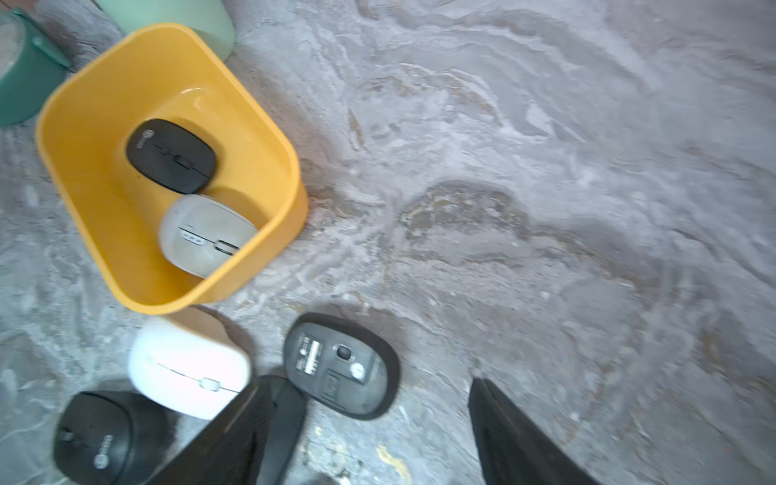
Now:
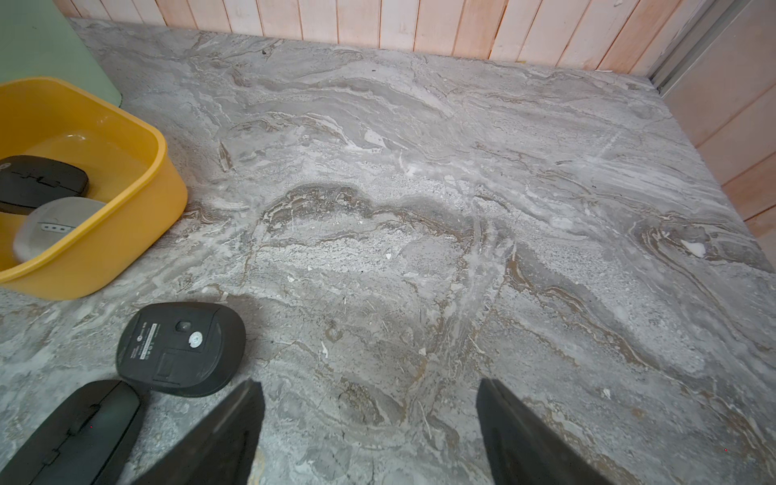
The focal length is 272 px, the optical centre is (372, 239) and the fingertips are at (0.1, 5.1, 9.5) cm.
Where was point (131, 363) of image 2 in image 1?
[298, 373]
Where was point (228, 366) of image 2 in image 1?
[387, 400]
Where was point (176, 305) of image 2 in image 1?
[333, 324]
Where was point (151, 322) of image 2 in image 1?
[312, 338]
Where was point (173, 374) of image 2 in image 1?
[339, 397]
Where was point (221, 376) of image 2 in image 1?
[381, 408]
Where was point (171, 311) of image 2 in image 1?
[330, 332]
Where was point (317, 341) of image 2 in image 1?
[460, 377]
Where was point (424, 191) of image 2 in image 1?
[600, 212]
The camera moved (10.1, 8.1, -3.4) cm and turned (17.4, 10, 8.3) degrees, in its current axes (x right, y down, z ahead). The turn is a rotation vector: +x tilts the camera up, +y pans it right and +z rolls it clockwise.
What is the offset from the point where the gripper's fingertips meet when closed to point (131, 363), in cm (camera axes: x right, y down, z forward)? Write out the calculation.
In image 1: (298, 373)
Lens distortion: small
With the camera's turn undone = (298, 373) rotated by (-17.4, -10, -8.3) degrees = (251, 532)
Disparity in y = 532 - 363 = 169 px
Pixels from centre = 532 - 239 = 293 px
Depth = (focal length * move down - pixels from centre * move ahead) / disparity = (272 * 8.1 - 293 * (-3.4)) / 169 = (2203.2 - (-996.2)) / 169 = 3199.4 / 169 = 18.9 cm
Right of the camera ~ -16.7 cm
Down from the camera ~ 8.1 cm
From the fingertips = (right, down, depth) - fingertips = (-16.7, 8.1, 18.9) - (0.1, 5.1, 9.5) = (-16.8, 3.0, 9.4) cm
Is that point where the fingertips would close? no
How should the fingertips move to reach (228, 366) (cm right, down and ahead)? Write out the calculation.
In image 1: (387, 400)
Lens distortion: small
With the camera's turn undone = (387, 400) rotated by (-17.4, -10, -8.3) degrees = (373, 539)
Disparity in y = 539 - 366 = 173 px
Pixels from centre = 539 - 239 = 300 px
Depth = (focal length * move down - pixels from centre * move ahead) / disparity = (272 * 8.1 - 300 * (-3.4)) / 173 = (2203.2 - (-1020)) / 173 = 3223.2 / 173 = 18.6 cm
Right of the camera ~ -9.9 cm
Down from the camera ~ 8.1 cm
From the fingertips = (right, down, depth) - fingertips = (-9.9, 8.1, 18.6) - (0.1, 5.1, 9.5) = (-10.0, 3.0, 9.1) cm
Is that point where the fingertips would close? no
